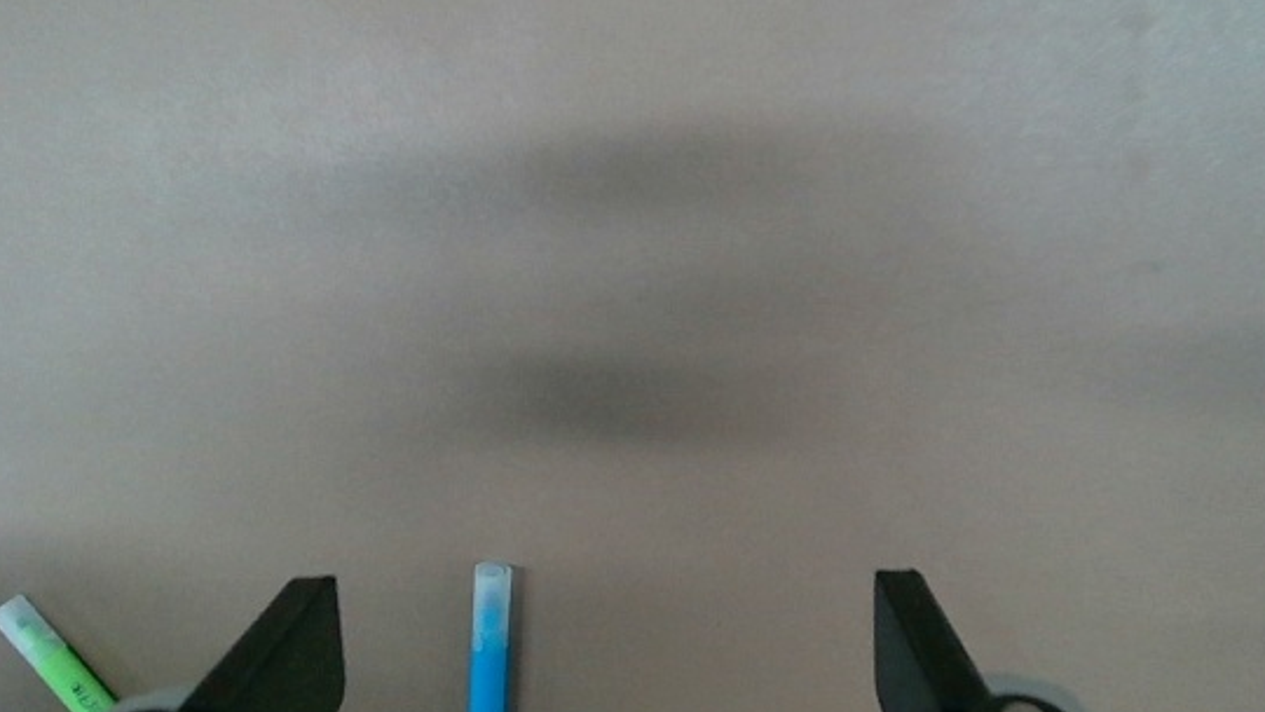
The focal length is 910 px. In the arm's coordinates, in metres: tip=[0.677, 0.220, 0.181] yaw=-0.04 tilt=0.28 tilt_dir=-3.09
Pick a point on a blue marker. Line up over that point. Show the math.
Blue marker: at (493, 577)
Going straight down, the gripper lands at: (767, 355)
Error right in the image ≈ -0.113 m
Error up in the image ≈ -0.100 m
Image right, in the arm's axes = (cos(yaw), sin(yaw)) = (cos(-0.04), sin(-0.04)) = (0.999, -0.040)
Image up, in the arm's axes = (-sin(yaw), cos(yaw)) = (0.040, 0.999)
Move = error right * image right + error up * image up = -0.113 * (0.999, -0.040) + (-0.100) * (0.040, 0.999) = (-0.117, -0.095) m
New position = tip + move = (0.677, 0.220) + (-0.117, -0.095) = (0.560, 0.125) m
Distance to move = sqrt((-0.117)^2 + (-0.095)^2) = 0.151 m
Lined up before moving (within 0.02 m)? 0.151 >= 0.02, so no
